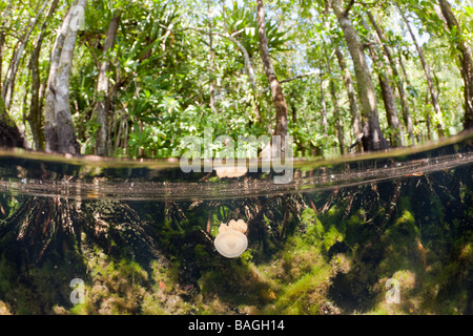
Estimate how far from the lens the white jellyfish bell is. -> approximately 1.39 meters
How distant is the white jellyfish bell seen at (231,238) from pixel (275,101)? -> approximately 0.48 meters
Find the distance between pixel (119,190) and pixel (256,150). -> approximately 0.49 meters
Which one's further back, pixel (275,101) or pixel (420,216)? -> pixel (420,216)
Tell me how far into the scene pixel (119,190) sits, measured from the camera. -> approximately 1.33 meters
